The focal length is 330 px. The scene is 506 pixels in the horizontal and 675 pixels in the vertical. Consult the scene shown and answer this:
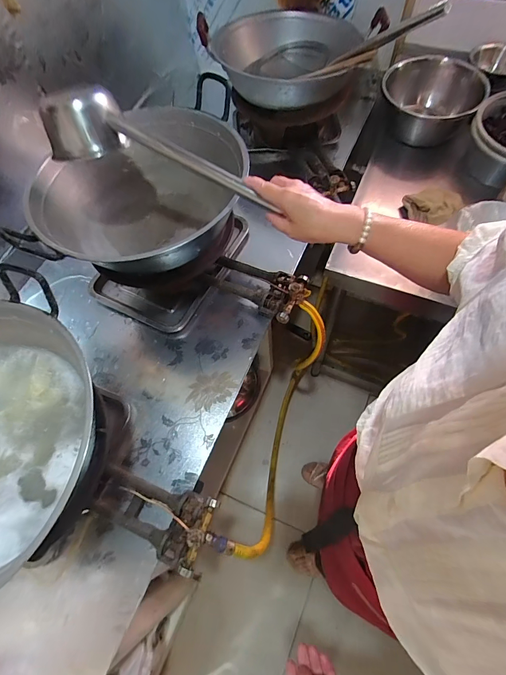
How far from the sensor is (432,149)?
91.6 cm

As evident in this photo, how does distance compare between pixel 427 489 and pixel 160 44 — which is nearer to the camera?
pixel 427 489

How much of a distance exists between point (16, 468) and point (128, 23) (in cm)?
121.4

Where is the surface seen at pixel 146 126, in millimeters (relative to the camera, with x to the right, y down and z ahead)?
(-214, -428, 688)

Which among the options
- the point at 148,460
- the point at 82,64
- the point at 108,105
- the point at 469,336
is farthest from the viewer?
the point at 82,64

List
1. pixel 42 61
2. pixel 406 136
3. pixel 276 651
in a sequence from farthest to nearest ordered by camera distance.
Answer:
pixel 276 651, pixel 406 136, pixel 42 61

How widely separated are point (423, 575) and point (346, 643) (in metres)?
1.144

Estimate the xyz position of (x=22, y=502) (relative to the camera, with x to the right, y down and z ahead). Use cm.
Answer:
(-30.0, 21.5, 43.3)

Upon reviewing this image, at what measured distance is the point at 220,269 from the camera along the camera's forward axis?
2.542ft

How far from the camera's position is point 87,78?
30.68 inches

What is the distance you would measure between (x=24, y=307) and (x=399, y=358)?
52.02 inches

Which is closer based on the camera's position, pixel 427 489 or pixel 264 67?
pixel 427 489

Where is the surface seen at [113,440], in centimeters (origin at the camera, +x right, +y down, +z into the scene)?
(-26.4, 19.6, 63.0)

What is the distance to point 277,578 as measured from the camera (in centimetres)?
110.8

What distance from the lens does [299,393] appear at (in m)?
1.386

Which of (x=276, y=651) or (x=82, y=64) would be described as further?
(x=276, y=651)

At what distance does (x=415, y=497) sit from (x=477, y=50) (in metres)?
1.253

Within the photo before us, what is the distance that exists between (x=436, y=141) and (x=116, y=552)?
1.226 meters

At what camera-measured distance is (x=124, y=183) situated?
731 millimetres

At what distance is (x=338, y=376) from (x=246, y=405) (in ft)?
1.312

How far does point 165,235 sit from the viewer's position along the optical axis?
0.696 metres

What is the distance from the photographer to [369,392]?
4.418 ft

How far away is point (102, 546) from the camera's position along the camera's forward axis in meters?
0.560
